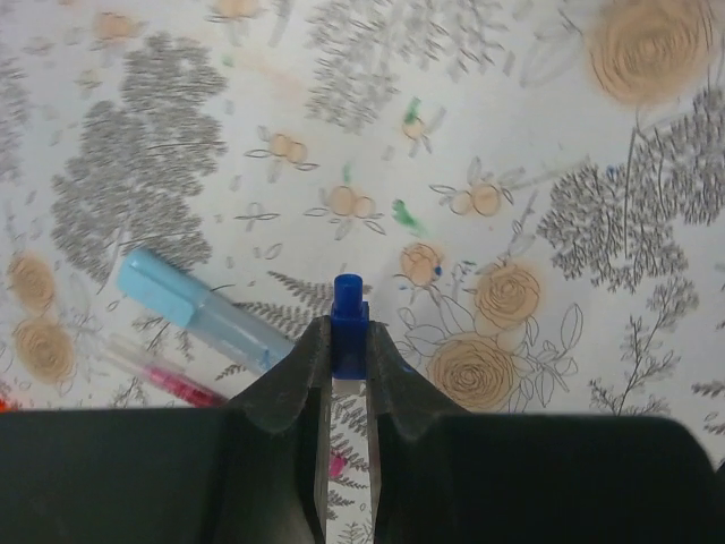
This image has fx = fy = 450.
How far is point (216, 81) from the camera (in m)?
0.193
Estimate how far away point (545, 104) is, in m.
0.170
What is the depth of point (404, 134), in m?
0.183
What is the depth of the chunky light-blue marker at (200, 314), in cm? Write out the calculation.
Real size ≈ 2.2 cm
Endpoints: (190, 332), (214, 292)
Apparent size = sqrt((214 - 190)^2 + (332 - 292)^2) = 47 px
Distance = focal length * real size / apparent size = 450 * 2.2 / 47 = 21.1 cm
